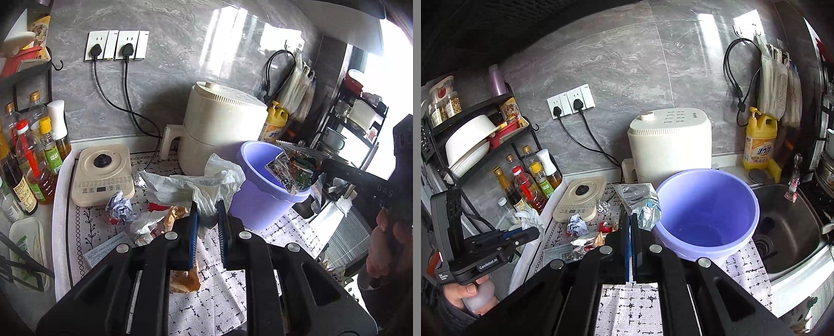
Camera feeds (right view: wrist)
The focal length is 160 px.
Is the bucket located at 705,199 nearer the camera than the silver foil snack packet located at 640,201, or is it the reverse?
the silver foil snack packet

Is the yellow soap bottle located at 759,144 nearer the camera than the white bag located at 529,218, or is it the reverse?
the white bag

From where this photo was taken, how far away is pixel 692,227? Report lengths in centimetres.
37.1 cm

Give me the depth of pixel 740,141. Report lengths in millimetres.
499 mm

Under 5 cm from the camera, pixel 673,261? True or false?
false

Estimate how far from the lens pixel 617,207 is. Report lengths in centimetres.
51.8 cm

